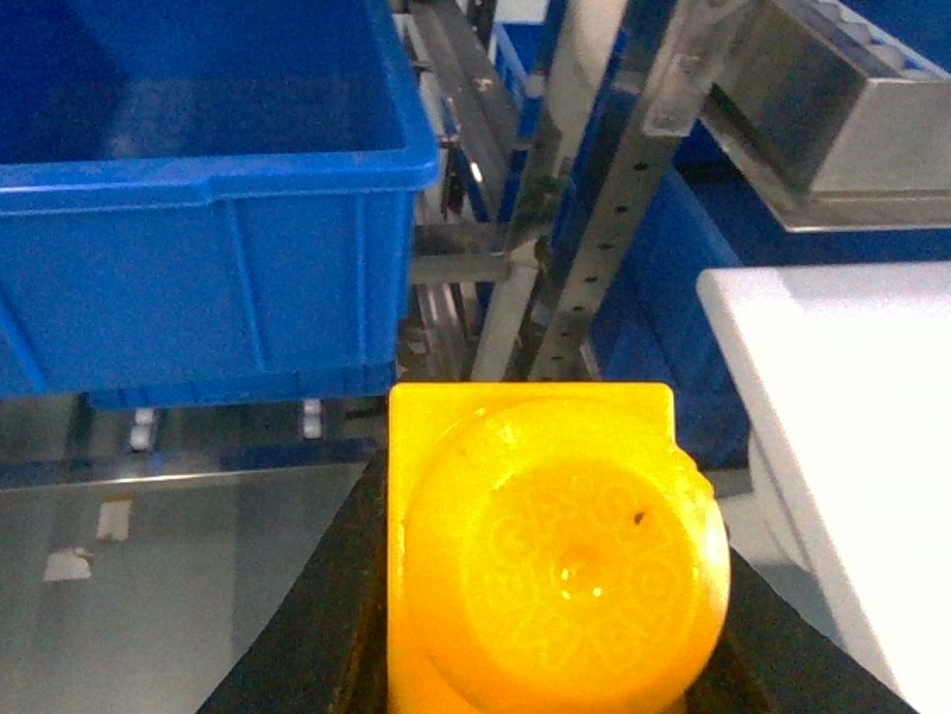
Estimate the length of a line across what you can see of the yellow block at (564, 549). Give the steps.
True size ≈ 3.3 cm
Edge pixels: (388, 549), (728, 549)
Size in pixels = 728 - 388 = 340 px
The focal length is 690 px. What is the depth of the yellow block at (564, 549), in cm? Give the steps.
Distance = focal length · true size / size in pixels = 690 · 3.3 / 340 = 6.7 cm
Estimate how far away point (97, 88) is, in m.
0.709
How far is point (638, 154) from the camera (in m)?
0.496
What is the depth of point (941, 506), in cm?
40.0
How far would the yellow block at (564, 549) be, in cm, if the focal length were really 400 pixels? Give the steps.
Distance = focal length · true size / size in pixels = 400 · 3.3 / 340 = 3.9 cm
